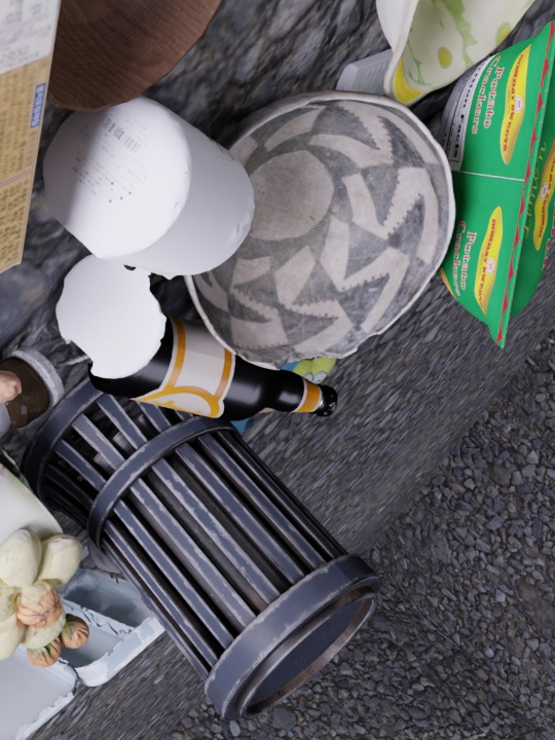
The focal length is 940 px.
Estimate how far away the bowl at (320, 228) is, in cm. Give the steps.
Edge pixels: (320, 92), (320, 357)
Actual size ≈ 16.7 cm
Size in pixels = 357 - 92 = 265 px
Distance from the camera = focal length · actual size / size in pixels = 940 · 16.7 / 265 = 59.2 cm
